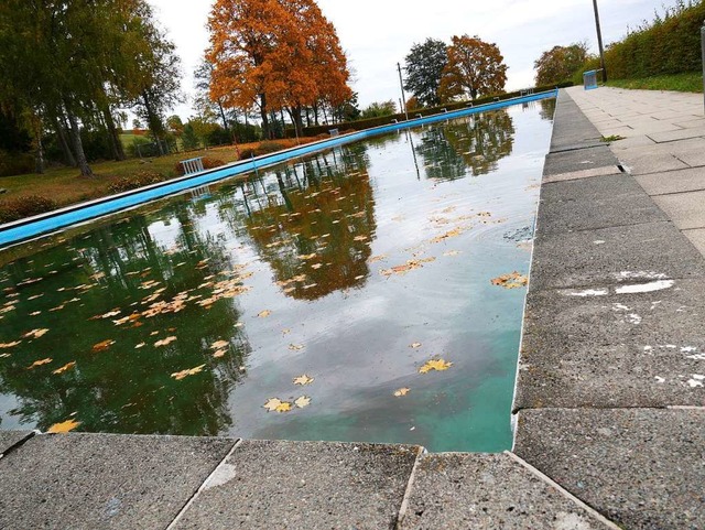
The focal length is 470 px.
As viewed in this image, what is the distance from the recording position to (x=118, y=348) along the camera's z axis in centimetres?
381

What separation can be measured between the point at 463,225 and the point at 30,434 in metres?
4.32

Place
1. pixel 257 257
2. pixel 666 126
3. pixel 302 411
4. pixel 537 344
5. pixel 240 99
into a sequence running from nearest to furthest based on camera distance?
1. pixel 537 344
2. pixel 302 411
3. pixel 257 257
4. pixel 666 126
5. pixel 240 99

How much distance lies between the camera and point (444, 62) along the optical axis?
239 ft

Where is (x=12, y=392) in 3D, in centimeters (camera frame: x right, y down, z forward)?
(-253, 95, 347)

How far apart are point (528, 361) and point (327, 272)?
9.41 ft

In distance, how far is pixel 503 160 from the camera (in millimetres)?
9336

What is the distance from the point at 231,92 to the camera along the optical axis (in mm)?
31844

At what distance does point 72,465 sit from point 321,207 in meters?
6.49

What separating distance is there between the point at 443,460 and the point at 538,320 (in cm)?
106

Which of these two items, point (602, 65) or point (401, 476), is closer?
point (401, 476)

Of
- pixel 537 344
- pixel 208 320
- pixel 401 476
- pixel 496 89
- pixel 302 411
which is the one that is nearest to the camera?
pixel 401 476

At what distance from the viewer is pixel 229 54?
32.9 meters

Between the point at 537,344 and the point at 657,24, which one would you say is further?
the point at 657,24

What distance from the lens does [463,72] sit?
61.1 metres

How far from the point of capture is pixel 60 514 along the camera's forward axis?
175cm

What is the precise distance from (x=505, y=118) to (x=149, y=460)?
76.9ft

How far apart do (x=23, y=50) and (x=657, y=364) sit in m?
22.5

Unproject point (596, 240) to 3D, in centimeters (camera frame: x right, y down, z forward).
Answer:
(166, -16, 317)

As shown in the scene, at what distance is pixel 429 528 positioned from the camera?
128cm

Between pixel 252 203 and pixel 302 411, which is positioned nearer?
pixel 302 411

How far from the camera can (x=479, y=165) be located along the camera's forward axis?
30.6 ft

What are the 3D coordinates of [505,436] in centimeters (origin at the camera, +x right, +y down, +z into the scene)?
(65, 73, 199)
